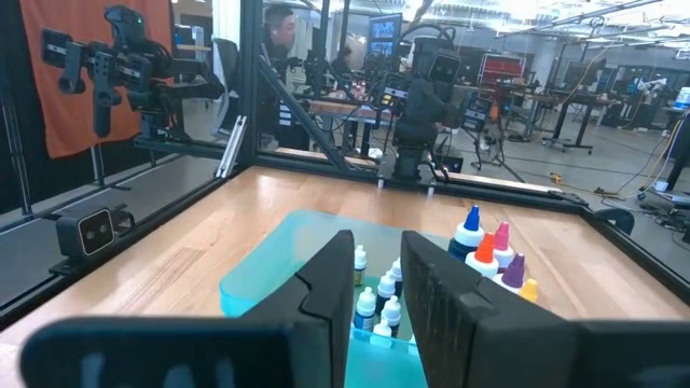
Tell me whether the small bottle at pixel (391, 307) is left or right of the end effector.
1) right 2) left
1
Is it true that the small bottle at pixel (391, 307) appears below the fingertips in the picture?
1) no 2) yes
2
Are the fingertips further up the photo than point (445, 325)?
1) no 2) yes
2
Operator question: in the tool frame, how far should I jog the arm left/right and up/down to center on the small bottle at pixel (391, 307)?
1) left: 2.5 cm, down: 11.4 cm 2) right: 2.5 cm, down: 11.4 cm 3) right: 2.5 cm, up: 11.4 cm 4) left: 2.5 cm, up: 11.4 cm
2
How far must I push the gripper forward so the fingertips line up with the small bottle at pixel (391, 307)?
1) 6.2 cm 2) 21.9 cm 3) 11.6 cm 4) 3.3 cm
3
